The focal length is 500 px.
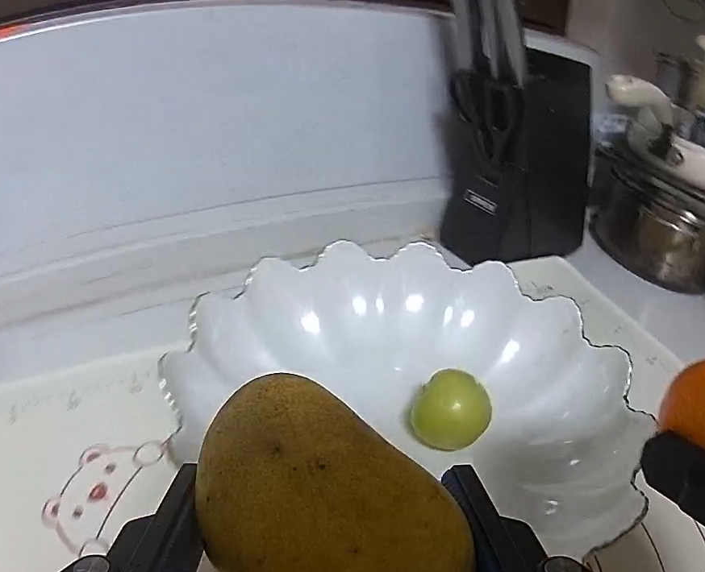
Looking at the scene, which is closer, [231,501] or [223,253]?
[231,501]

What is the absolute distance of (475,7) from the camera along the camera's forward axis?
383 millimetres

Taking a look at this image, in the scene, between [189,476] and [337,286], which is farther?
[337,286]

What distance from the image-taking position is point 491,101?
1.373 ft

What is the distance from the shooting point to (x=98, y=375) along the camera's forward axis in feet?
1.097

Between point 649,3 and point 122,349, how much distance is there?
80.0 cm

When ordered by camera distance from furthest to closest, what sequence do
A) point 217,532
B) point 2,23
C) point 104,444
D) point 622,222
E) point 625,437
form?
point 622,222, point 2,23, point 104,444, point 625,437, point 217,532

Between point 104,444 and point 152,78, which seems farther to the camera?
point 152,78

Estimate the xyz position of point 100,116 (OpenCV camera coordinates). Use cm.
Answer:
(-20.1, -14.5, 35.2)

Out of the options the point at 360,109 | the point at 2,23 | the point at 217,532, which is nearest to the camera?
the point at 217,532

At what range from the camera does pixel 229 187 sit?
0.447 m

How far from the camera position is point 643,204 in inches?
20.58

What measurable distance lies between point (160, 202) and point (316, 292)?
0.176 m

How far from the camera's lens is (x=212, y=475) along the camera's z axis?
0.094 metres

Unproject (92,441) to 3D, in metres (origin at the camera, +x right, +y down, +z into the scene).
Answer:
(-0.172, 0.099, 0.283)

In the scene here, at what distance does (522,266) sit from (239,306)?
32.0cm

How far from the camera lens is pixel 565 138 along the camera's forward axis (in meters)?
0.449

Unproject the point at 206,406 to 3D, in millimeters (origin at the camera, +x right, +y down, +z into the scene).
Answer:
(-83, 68, 268)

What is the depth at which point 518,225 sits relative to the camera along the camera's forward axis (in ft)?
1.580

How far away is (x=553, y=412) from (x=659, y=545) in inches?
4.79

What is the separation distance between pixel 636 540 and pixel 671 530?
3.4cm

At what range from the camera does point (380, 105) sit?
477 mm

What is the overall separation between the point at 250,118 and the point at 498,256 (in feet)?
0.904
